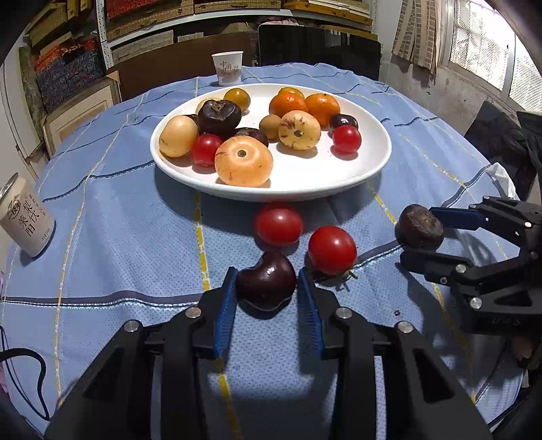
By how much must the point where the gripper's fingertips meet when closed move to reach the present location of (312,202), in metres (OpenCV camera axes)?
(0.036, -0.051, 0.036)

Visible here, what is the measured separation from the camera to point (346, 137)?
0.180 metres

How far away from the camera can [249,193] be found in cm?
12.3

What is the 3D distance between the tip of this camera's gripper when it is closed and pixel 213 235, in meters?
0.050

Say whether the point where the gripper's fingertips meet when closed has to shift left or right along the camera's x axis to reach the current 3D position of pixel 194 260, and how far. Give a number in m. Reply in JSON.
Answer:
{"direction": "left", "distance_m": 0.050}

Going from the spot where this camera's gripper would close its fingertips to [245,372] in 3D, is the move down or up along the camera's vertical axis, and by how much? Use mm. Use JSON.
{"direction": "down", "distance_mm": 46}

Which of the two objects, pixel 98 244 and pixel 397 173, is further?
pixel 397 173

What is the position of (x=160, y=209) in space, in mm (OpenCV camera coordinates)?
(-94, -12, 165)

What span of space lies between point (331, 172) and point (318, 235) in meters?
0.085

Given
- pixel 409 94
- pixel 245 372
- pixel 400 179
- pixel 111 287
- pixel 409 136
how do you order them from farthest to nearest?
pixel 409 94 > pixel 409 136 > pixel 400 179 > pixel 111 287 > pixel 245 372

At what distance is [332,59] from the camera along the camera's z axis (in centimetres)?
103.6

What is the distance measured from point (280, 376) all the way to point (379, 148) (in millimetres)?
205

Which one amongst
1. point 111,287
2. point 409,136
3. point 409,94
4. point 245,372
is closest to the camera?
point 245,372

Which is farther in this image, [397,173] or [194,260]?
[397,173]

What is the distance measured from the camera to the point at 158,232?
0.489 ft

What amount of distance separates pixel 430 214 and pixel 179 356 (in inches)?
7.30

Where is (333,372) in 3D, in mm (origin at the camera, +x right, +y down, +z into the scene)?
(36, 83, 89)

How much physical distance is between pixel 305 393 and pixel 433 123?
1.604 feet

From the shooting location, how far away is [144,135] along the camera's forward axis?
0.256 meters

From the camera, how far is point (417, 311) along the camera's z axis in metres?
0.105

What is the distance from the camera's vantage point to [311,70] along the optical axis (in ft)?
1.674

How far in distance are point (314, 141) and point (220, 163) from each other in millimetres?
94

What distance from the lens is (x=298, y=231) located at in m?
0.130

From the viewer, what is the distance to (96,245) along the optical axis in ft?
0.442

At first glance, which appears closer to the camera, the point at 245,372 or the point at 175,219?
the point at 245,372

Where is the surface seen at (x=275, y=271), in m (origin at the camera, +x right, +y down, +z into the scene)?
(0.004, 0.025, 0.108)

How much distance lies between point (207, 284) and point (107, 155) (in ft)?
0.891
